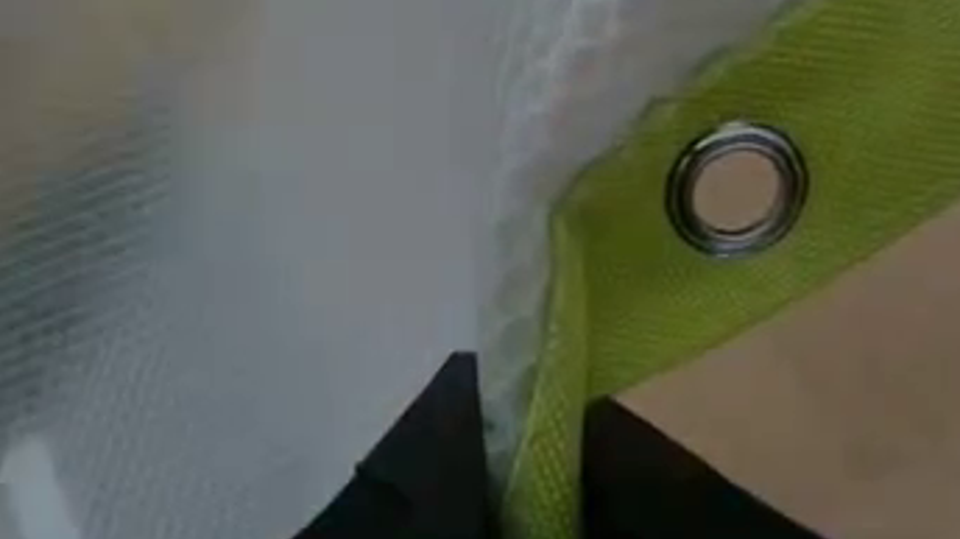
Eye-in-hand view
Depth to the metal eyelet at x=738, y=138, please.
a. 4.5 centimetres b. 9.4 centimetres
b.
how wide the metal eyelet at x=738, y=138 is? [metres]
0.015 metres
